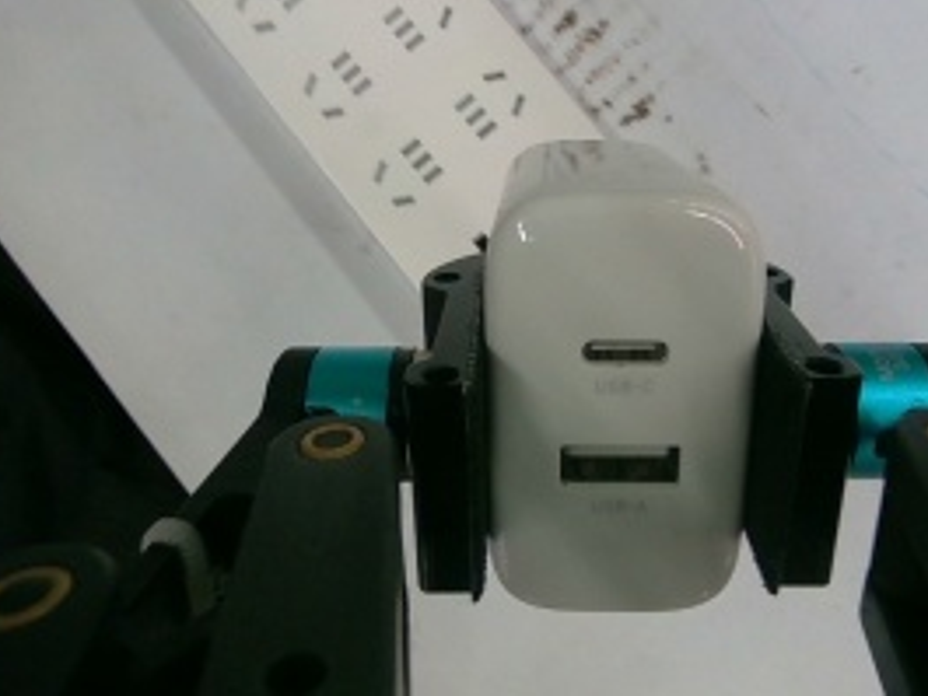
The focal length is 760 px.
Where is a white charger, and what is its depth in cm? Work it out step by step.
Pixel: (628, 285)
Edges: (492, 375), (751, 375)
Size in the image = 751 - 492 = 259 px
Physical size ≈ 3.0 cm
Depth = focal length × physical size / size in the image = 760 × 3.0 / 259 = 8.8 cm
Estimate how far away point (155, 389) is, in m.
0.312
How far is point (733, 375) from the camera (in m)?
0.089
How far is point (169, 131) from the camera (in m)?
0.313
